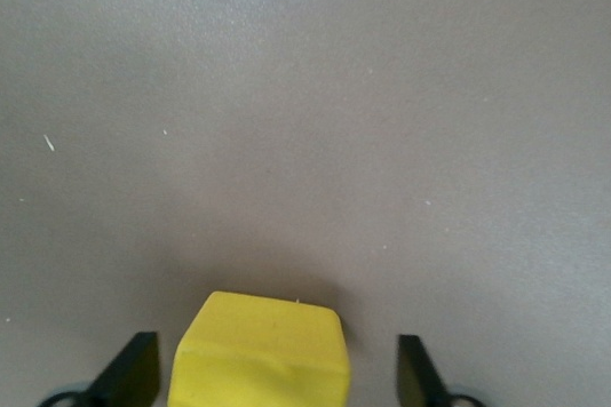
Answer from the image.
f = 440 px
The lateral move that lines the hand up with the block @ (x=256, y=378) is 0.4 cm to the left.
